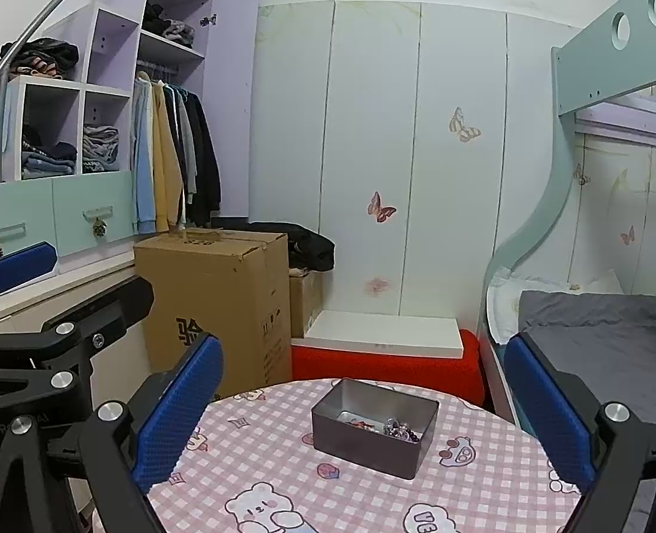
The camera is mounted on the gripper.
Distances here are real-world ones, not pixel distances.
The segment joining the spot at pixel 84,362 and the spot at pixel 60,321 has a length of 1 in.
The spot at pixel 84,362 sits 4 in from the camera.
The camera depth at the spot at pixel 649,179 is 47 in.
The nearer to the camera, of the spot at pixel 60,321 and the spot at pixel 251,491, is the spot at pixel 60,321.
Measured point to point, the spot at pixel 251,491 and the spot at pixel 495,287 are 54 in apart.
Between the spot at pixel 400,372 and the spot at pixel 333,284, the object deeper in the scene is the spot at pixel 333,284.
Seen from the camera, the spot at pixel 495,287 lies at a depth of 57 in.
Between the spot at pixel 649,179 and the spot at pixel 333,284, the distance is 64 in.
